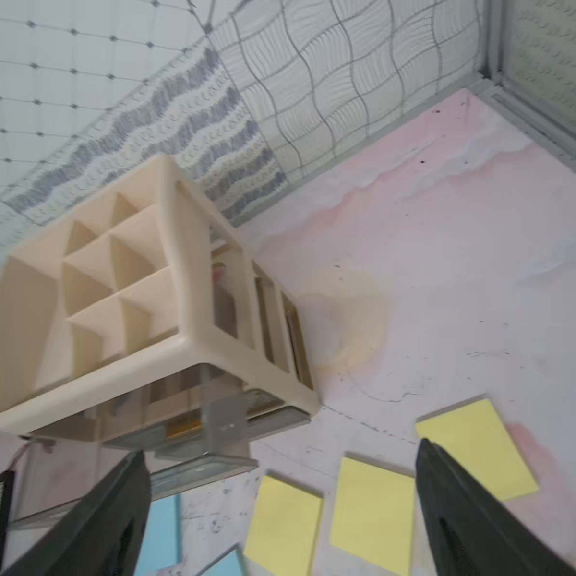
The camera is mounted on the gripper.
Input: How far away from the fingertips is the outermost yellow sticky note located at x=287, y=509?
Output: It's 327 millimeters.
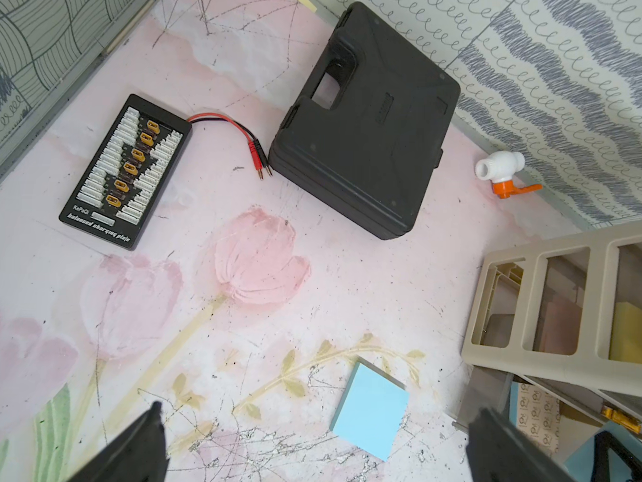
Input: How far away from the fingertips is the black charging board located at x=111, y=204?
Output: It's 312 millimeters.
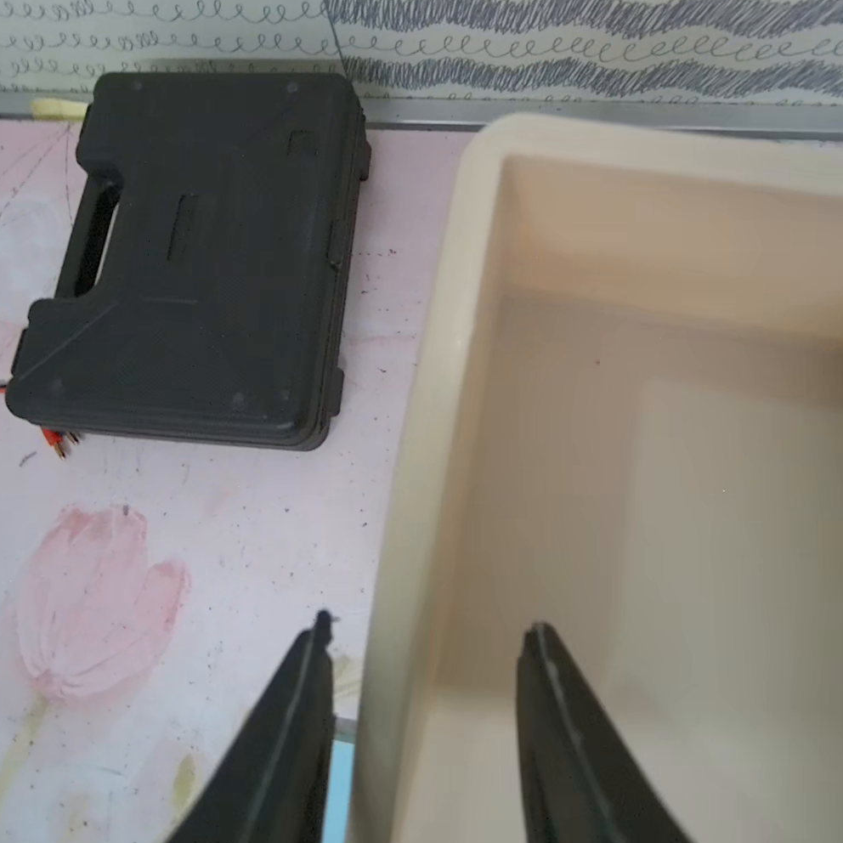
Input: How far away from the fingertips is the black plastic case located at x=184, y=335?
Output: It's 280 millimeters.
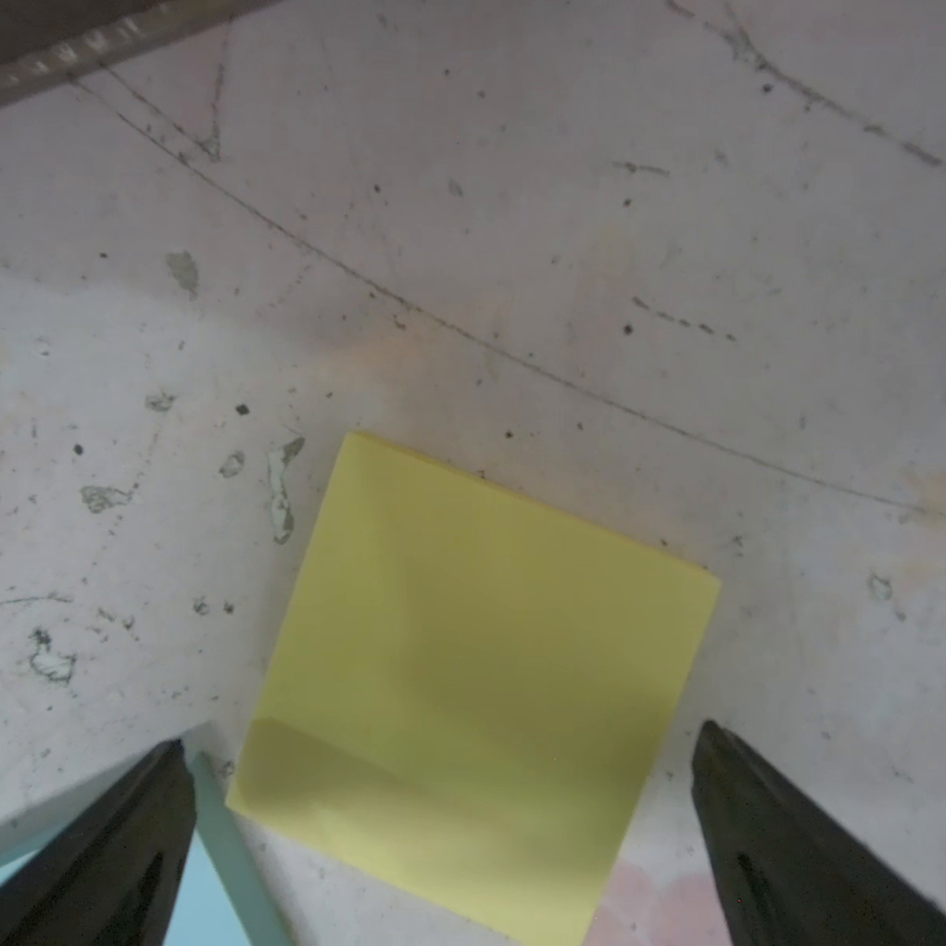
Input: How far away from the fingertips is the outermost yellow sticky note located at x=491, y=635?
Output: It's 23 millimeters.
